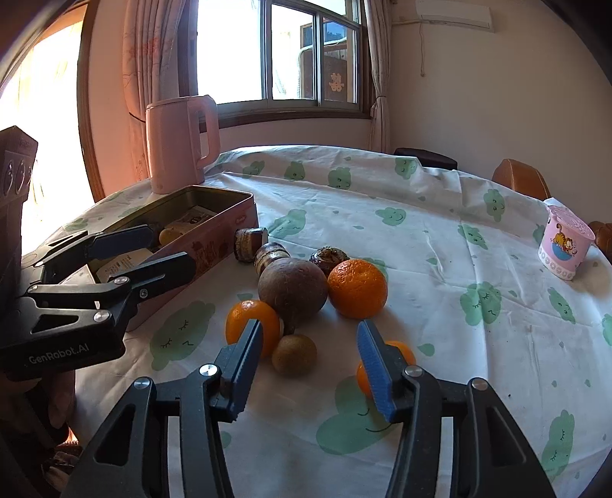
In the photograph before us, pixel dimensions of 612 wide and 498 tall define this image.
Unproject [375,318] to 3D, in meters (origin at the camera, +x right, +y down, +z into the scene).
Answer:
(0.051, 0.042, 0.170)

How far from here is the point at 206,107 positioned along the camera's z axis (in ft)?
1.21

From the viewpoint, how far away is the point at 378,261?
0.749 ft

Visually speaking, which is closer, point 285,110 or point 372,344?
point 372,344

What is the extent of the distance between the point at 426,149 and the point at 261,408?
2.56 meters

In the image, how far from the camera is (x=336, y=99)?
1.74 meters

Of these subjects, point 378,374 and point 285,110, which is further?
point 285,110

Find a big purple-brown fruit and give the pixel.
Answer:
[293, 290]

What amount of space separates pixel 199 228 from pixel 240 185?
0.24m

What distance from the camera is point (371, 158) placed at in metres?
0.39

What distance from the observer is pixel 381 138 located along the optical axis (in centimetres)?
198.5

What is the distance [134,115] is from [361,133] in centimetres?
191.1

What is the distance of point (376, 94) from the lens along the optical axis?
1.76 metres

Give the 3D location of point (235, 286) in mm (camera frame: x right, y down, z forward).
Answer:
(-65, 20, 202)

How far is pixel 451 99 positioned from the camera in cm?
151.9

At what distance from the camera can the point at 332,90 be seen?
5.424 feet

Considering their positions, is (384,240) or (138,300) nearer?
(138,300)

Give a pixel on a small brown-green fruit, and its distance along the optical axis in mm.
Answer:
(295, 353), 127 mm

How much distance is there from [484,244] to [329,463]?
0.31m
